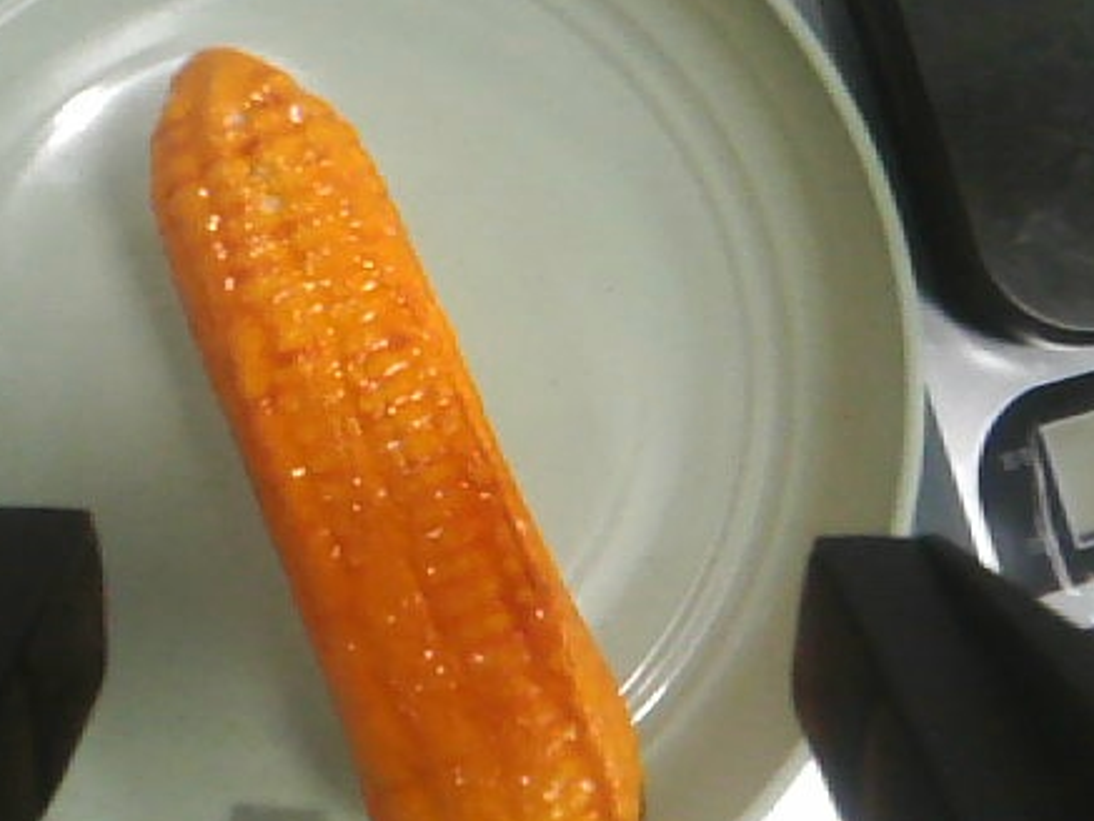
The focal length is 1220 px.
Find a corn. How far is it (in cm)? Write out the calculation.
Location: (481, 712)
Edges: (272, 527), (495, 445)
Size in pixels = sqrt((495 - 272)**2 + (527 - 445)**2) = 238 px
Real size ~ 3.4 cm
Distance from the camera = focal length * real size / size in pixels = 1220 * 3.4 / 238 = 17.4 cm
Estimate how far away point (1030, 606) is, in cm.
9.1
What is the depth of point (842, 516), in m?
0.206
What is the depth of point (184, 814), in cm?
19.3
